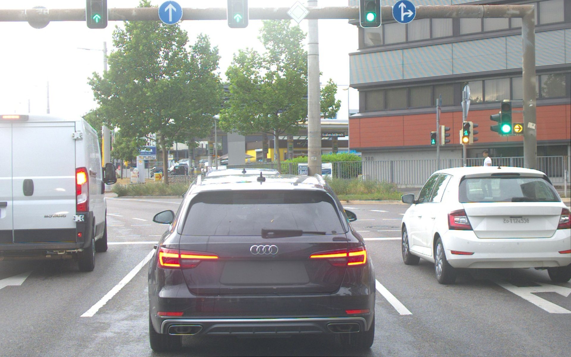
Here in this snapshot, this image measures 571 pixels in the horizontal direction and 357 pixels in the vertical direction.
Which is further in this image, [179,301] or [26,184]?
[26,184]

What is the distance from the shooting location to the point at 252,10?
2494cm

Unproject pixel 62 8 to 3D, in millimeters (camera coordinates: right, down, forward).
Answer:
(-5439, -4068, 25115)

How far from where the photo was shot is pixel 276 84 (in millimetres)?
48561

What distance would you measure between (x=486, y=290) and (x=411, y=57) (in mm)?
50148

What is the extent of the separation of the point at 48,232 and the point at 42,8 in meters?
12.9

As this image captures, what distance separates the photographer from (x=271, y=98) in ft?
166

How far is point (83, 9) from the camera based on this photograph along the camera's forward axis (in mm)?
25083

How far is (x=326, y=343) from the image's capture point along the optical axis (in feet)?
24.1

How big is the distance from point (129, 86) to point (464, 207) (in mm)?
45081

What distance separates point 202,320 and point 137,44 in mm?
49324

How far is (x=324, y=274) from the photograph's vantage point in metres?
7.29

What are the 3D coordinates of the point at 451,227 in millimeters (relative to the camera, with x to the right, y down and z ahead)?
(2044, 642, 12446)

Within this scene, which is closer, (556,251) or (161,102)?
(556,251)

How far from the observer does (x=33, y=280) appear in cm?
1377

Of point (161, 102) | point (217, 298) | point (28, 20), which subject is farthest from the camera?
point (161, 102)

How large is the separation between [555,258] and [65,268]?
21.1 feet

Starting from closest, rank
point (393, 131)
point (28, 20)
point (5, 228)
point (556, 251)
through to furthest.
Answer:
point (556, 251) → point (5, 228) → point (28, 20) → point (393, 131)

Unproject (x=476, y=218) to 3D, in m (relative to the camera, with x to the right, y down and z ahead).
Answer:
(2.29, 0.51, 12.12)

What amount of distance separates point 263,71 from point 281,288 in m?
41.5

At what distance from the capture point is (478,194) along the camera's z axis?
12.3 meters

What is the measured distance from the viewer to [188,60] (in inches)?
2240

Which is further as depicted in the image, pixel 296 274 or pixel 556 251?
pixel 556 251
